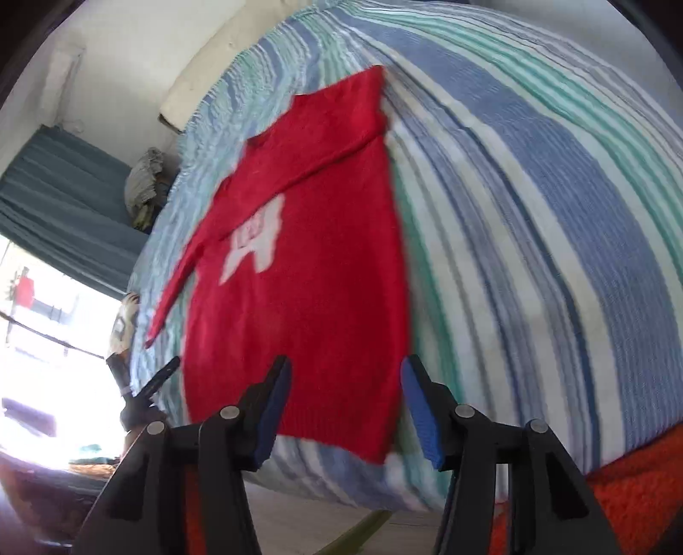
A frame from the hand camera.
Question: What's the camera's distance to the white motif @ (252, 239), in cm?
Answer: 28.6cm

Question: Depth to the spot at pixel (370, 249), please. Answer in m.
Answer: 0.180m

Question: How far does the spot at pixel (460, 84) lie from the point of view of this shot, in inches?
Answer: 6.7in

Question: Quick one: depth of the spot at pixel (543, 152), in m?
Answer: 0.110m

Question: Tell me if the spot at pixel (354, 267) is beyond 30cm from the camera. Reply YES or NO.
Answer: NO

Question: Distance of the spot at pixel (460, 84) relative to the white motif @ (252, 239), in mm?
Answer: 279mm

